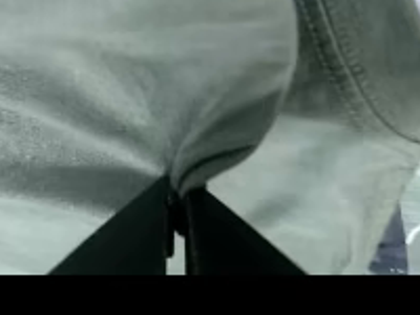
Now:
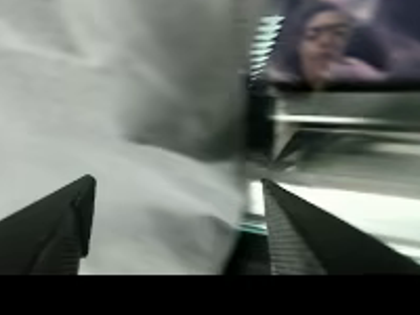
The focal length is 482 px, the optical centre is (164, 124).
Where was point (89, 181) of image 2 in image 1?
on the gripper
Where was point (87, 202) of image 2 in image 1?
on the gripper
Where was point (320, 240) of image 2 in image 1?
on the gripper
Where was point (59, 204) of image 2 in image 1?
on the gripper
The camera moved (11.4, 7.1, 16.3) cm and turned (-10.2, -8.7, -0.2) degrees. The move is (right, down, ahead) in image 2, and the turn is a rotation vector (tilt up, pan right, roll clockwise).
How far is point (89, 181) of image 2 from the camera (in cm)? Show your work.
In image 1: it moves with the camera, so can't triangulate
Depth by eye ≈ 15.8 cm
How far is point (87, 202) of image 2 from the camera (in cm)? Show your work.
In image 1: it moves with the camera, so can't triangulate
Depth by eye ≈ 15.2 cm
